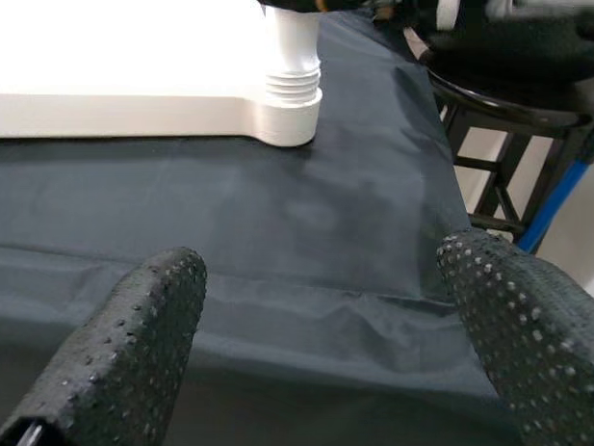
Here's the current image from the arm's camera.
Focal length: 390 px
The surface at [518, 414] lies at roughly 70 mm from the camera.
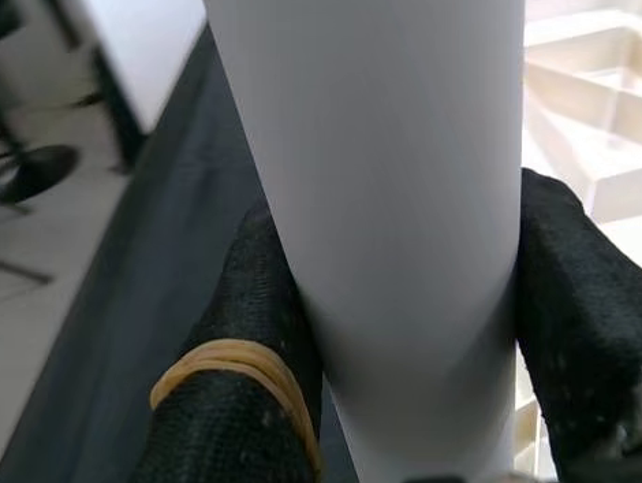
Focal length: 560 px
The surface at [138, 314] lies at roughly 335 mm from the camera.
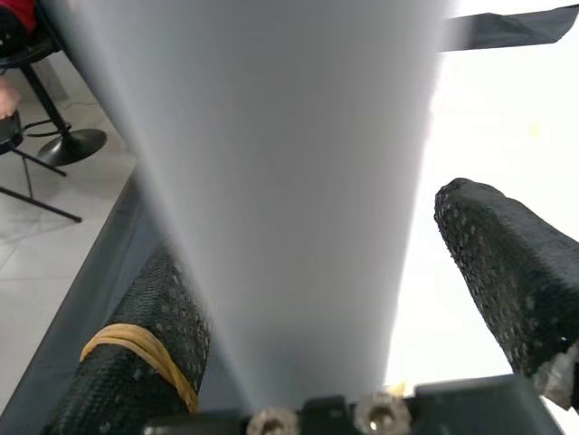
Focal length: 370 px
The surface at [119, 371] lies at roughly 60 mm from the camera.
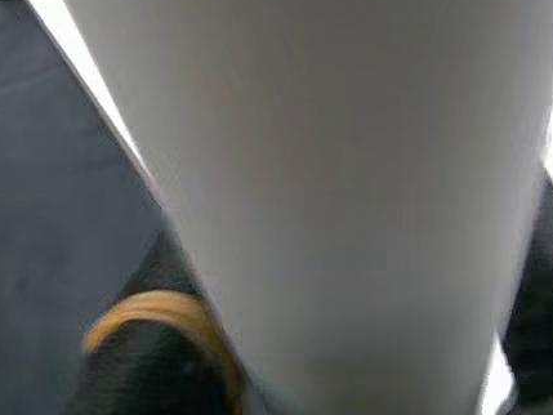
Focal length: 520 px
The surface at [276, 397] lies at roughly 76 mm from the camera.
